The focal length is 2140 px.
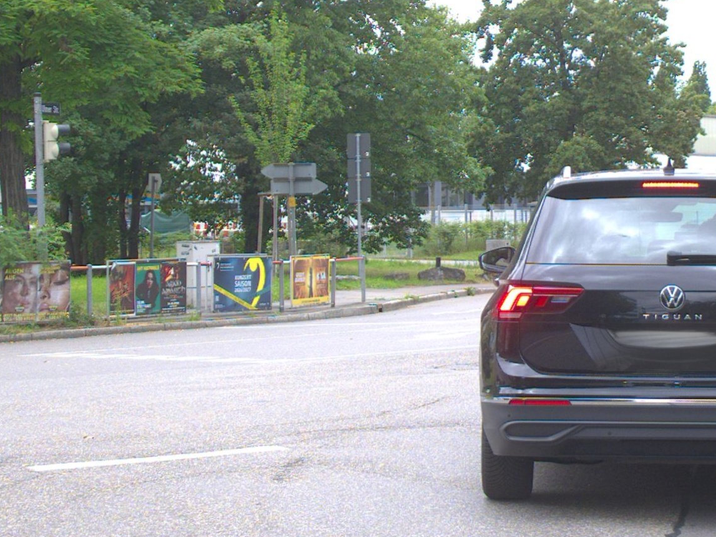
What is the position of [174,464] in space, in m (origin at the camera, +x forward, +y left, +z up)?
(12.12, 1.03, -1.10)

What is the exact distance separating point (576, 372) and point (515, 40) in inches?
2508

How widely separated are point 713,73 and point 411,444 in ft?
198

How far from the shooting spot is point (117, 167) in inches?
2058

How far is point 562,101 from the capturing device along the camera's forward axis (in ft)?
224

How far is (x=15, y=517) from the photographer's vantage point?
33.5ft

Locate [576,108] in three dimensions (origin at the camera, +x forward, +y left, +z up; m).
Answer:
(68.46, -7.03, 5.11)

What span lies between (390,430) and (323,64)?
1460 inches

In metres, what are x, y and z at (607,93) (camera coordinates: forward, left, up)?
(67.95, -7.97, 5.54)

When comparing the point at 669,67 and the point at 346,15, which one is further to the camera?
the point at 669,67

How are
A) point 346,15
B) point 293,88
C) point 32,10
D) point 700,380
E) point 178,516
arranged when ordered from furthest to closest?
point 346,15 > point 293,88 > point 32,10 > point 178,516 > point 700,380

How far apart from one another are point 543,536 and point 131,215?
155ft

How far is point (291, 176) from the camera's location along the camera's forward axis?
53148 millimetres

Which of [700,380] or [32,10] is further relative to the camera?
[32,10]

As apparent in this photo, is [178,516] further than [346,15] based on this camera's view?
No

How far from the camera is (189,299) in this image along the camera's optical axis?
112ft

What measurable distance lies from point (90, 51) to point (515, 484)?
2696cm

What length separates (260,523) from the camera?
31.8 feet

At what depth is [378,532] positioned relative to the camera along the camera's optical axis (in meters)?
9.38

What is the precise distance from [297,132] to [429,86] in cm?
697

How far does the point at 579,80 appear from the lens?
69.3m

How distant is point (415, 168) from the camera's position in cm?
5988

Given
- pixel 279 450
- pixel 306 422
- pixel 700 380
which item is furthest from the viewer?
pixel 306 422
